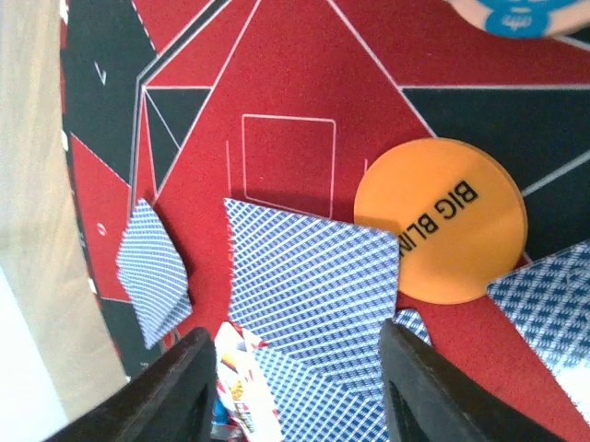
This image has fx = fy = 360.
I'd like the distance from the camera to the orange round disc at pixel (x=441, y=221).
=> It's about 100 mm away.
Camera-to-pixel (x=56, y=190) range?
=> About 330 mm.
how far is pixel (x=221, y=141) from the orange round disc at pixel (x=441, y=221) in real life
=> Approximately 100 mm.
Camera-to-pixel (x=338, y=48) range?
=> The camera is 111 mm from pixel (x=338, y=48).
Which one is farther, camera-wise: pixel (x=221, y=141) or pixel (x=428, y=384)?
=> Pixel (x=221, y=141) is the farther one.
